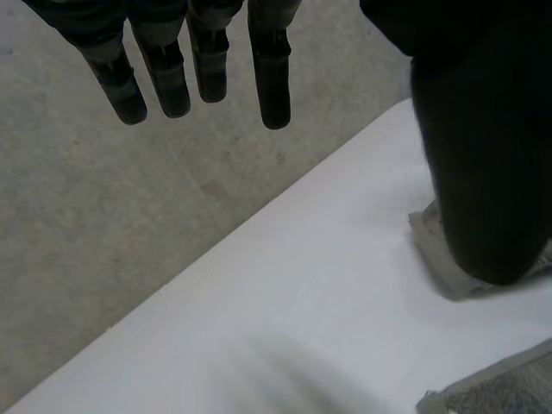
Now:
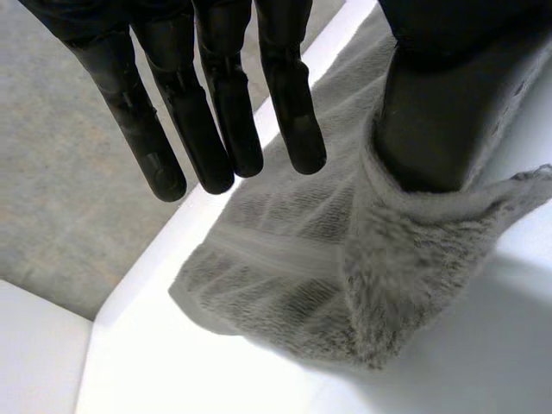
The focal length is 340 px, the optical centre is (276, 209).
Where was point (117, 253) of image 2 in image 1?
[25, 369]
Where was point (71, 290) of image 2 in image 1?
out of view
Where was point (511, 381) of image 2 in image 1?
out of view
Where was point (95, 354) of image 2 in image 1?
out of view
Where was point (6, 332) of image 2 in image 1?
out of view
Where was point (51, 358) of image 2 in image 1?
out of view
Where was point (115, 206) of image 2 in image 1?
[42, 317]
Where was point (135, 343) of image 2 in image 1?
out of view
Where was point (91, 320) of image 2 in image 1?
out of view
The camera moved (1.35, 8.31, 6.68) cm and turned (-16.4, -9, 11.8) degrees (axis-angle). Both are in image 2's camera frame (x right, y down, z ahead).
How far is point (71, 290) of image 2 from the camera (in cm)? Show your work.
Same point in image 1: out of view, so can't triangulate
Depth ~ 61.9 cm
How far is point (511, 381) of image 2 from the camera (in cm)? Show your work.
Same point in image 1: out of view, so can't triangulate
Depth ~ 13.8 cm
